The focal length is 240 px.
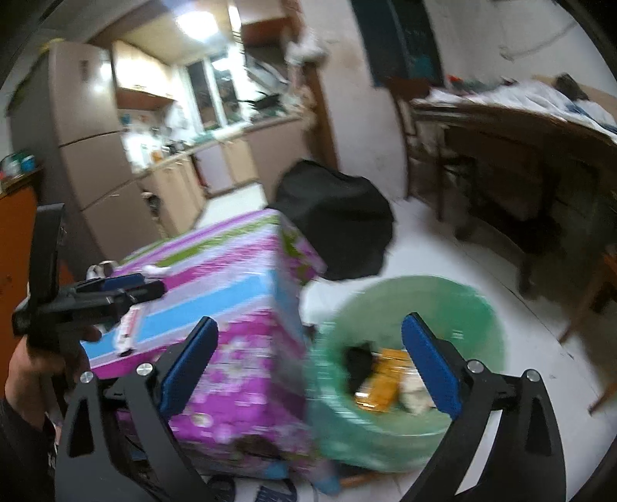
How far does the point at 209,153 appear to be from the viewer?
2794 millimetres

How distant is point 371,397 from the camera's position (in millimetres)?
296

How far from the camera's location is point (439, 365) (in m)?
0.072

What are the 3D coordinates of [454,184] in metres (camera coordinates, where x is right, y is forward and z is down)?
(1.280, 1.774, -0.628)

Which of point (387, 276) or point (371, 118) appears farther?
point (371, 118)

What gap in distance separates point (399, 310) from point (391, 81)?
161.2 centimetres

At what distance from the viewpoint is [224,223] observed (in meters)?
0.642

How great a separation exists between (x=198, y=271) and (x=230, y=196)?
2.749 metres

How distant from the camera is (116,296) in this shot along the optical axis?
0.150m

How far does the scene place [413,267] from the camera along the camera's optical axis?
1.079 metres

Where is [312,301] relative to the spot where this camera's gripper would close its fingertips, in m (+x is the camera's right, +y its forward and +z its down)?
(0.005, 0.920, 0.169)

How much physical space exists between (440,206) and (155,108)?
372.6 cm

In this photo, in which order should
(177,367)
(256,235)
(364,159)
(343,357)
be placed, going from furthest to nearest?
(364,159)
(256,235)
(343,357)
(177,367)

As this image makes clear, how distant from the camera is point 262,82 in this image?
221.3 centimetres

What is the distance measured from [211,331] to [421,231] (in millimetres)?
1410

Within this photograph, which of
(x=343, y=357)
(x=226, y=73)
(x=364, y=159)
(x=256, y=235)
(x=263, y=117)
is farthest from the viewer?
(x=226, y=73)

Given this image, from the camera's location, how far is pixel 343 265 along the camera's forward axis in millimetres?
1152

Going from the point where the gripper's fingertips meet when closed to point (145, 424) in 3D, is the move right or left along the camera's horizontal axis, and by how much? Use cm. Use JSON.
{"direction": "left", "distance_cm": 4.8}

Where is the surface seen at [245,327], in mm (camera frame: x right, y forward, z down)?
(-88, 297, 97)

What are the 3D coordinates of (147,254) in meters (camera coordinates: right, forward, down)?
(-0.518, 0.617, -0.002)

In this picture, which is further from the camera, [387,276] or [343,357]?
[387,276]

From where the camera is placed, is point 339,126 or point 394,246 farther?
point 339,126

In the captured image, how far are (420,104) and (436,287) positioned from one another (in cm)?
76.0

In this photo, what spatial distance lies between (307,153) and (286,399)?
173.6cm

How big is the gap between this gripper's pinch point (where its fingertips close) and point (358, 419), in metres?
0.137

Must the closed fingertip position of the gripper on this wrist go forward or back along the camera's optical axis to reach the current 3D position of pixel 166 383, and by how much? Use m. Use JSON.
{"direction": "back", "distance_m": 0.066}

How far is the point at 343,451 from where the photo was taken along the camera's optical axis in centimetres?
18.6
